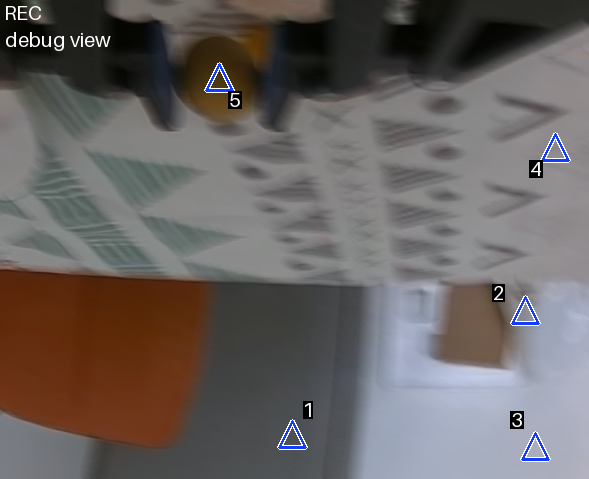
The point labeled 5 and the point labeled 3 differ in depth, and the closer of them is the point labeled 5.
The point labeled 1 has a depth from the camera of 152 centimeters.
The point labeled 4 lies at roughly 28 centimeters from the camera.
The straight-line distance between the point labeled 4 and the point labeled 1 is 141 centimeters.
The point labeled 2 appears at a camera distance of 140 centimeters.
